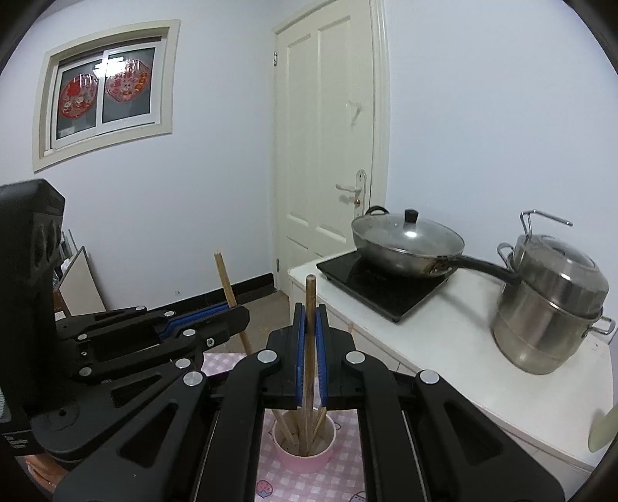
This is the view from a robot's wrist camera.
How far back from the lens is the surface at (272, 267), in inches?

77.4 inches.

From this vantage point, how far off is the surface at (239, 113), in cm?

137.1 centimetres.

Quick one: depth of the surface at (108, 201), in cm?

107.8 centimetres.

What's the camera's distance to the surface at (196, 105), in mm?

1189 millimetres.

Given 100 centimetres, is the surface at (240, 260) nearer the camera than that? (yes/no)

No.

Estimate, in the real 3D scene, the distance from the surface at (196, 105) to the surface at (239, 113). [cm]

30.9 centimetres.

